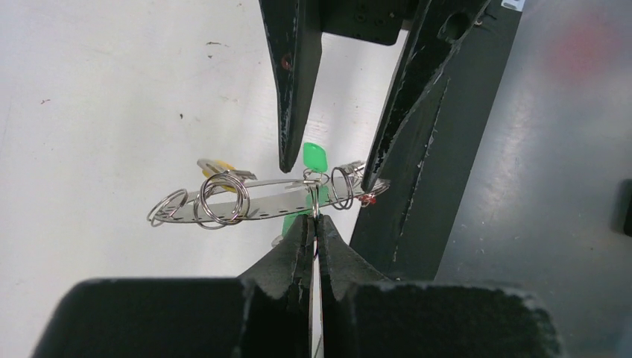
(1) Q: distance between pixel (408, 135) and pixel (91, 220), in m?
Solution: It comes to 0.415 metres.
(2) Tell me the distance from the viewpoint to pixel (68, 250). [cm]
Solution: 40.4 centimetres.
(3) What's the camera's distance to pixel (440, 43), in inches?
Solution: The camera is 4.4 inches from pixel (440, 43).
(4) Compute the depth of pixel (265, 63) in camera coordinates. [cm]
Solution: Looks like 39.8 centimetres.
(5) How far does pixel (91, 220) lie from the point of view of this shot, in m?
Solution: 0.402 metres.
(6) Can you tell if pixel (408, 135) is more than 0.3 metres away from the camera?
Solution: yes
